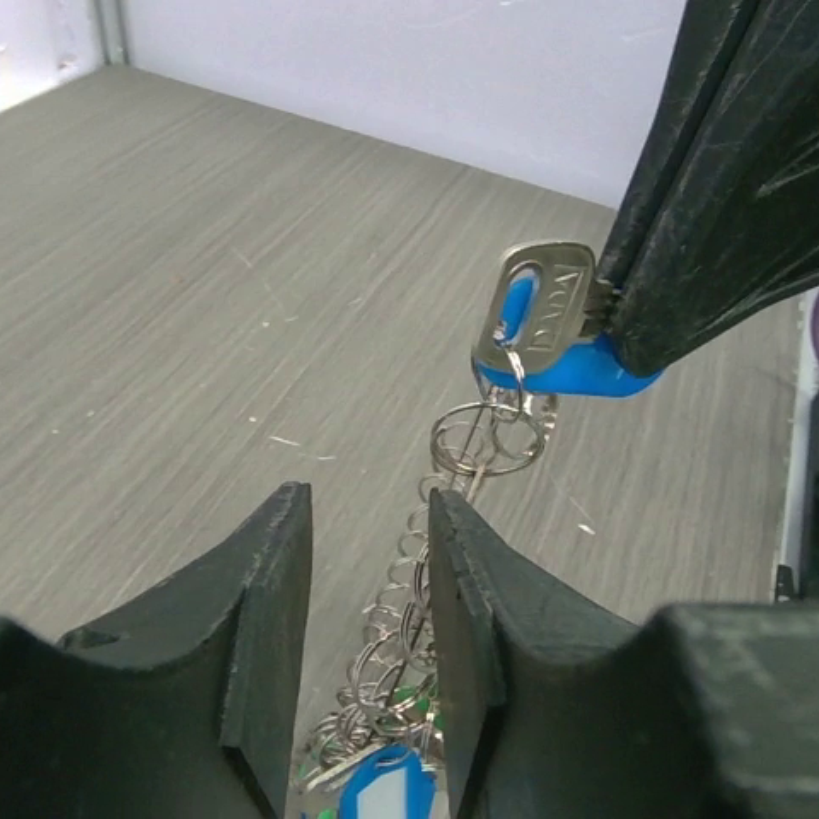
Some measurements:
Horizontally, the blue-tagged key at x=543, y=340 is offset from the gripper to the right.
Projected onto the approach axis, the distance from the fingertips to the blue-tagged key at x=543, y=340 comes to 1.1 cm.
